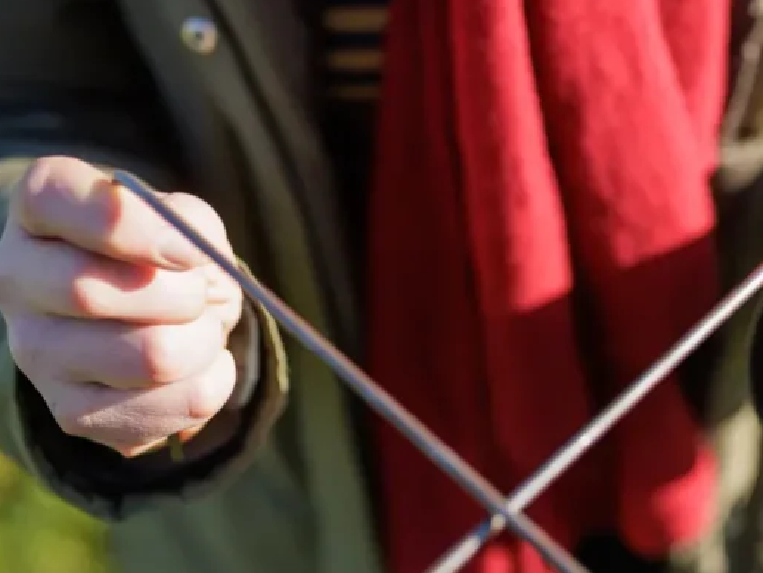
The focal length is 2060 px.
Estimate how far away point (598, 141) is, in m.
0.71
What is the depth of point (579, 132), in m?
0.71
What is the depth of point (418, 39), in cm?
70.9
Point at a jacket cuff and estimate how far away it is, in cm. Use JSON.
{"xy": [160, 468], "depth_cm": 77.0}
